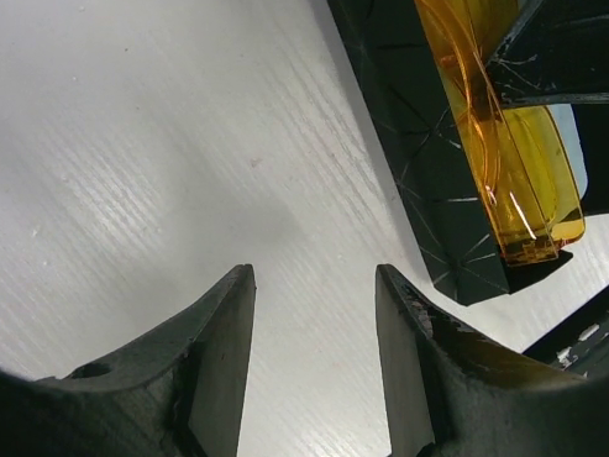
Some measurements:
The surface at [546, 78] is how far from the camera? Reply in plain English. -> I'd estimate 15.1 cm.
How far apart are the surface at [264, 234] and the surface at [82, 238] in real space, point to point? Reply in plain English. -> About 6.7 cm apart.
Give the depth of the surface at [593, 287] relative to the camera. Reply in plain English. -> Approximately 23.3 cm.
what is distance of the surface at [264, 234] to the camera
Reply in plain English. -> Depth: 19.1 cm.
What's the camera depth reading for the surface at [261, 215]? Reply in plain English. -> Roughly 18.9 cm.
